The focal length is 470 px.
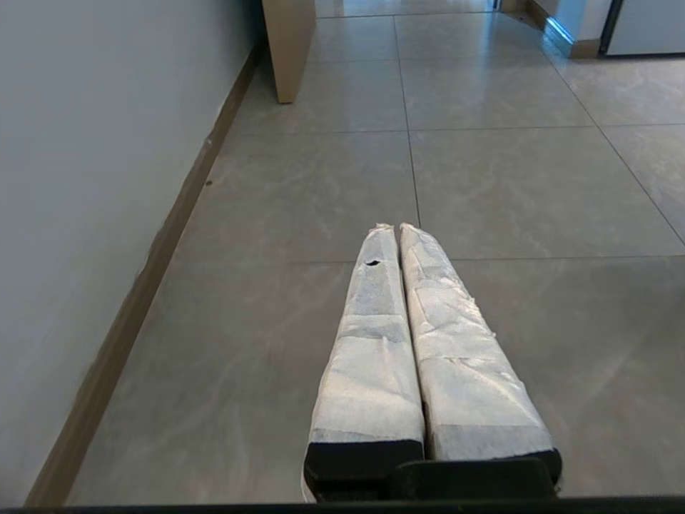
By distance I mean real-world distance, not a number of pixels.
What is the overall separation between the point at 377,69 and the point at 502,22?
2.744 ft

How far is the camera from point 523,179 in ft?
4.22

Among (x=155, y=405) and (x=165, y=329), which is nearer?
(x=155, y=405)

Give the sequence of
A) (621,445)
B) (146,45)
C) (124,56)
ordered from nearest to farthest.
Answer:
(621,445)
(124,56)
(146,45)

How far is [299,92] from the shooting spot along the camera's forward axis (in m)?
1.79

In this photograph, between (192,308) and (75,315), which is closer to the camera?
(75,315)

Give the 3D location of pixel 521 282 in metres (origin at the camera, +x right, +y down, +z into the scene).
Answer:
(0.392, 0.056, 1.007)

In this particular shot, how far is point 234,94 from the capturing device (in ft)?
5.47

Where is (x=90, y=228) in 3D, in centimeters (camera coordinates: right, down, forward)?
(-44.8, -5.1, 83.6)

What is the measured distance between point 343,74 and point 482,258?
1152mm

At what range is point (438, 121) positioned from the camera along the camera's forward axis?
61.66 inches

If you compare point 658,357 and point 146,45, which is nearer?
point 658,357

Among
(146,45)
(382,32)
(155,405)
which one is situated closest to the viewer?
(155,405)

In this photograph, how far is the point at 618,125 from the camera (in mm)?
1484

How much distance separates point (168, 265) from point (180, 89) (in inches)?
18.58

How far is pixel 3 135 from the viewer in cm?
64.2

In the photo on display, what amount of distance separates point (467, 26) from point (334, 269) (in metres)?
1.77

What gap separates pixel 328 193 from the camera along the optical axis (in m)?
1.28

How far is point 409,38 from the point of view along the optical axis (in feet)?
7.10

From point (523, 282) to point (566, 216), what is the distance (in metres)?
0.28

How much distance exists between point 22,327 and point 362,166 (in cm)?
95.2

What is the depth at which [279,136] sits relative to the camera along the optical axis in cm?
153.8

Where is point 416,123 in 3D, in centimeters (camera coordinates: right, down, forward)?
(24.6, -44.4, 155.8)
